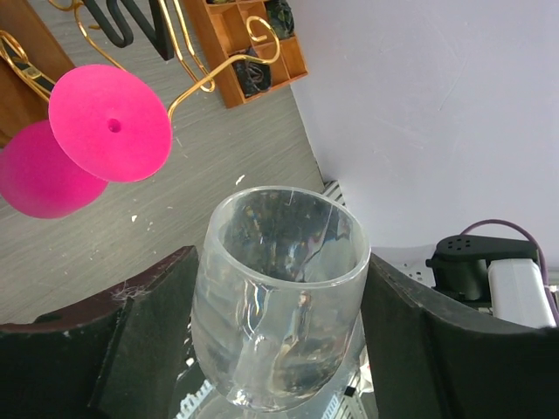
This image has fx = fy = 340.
Q1. Seen from the camera, which is farther off, the point at (123, 92) or the point at (193, 152)?
A. the point at (123, 92)
B. the point at (193, 152)
A1. B. the point at (193, 152)

Q2. Seen from the camera, which is farther off, the point at (98, 241) or the point at (308, 133)?
A. the point at (98, 241)
B. the point at (308, 133)
A2. B. the point at (308, 133)

Q3. Seen from the camera, which is farther off, the point at (82, 228) or the point at (357, 247)?
A. the point at (82, 228)
B. the point at (357, 247)
A3. A. the point at (82, 228)

Q4. What's the range from the camera to the point at (81, 129)?
A. 199 mm
B. 100 mm
A4. A. 199 mm

Q5. What's the spatial distance between the point at (308, 133) and the point at (357, 247)?
A. 1549 mm
B. 404 mm
C. 791 mm
A5. C. 791 mm

